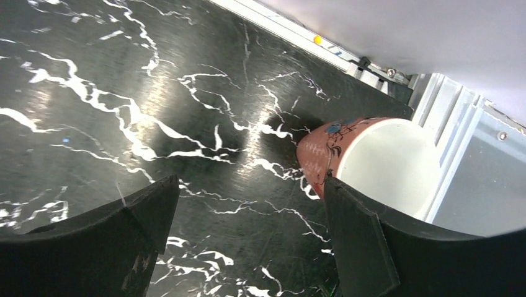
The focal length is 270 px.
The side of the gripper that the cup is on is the right.
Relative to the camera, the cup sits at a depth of 21 centimetres.
